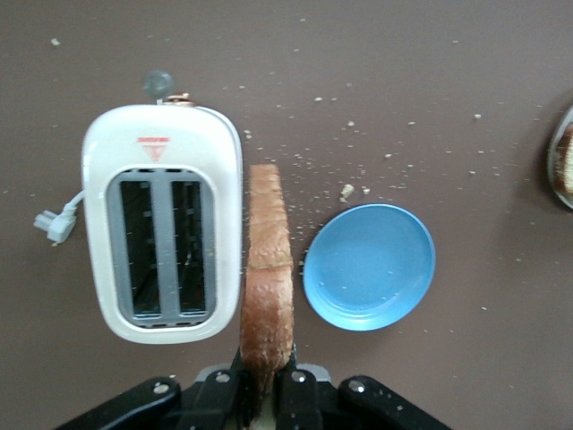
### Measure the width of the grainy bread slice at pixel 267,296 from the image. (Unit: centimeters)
Probably around 1.6 centimeters.

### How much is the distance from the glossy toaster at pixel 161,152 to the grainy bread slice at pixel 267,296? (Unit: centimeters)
About 20.7 centimeters.

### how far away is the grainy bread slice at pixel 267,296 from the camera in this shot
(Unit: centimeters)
Depth: 11.3 centimeters.

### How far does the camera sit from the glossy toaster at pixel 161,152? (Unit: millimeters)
About 279 millimeters.

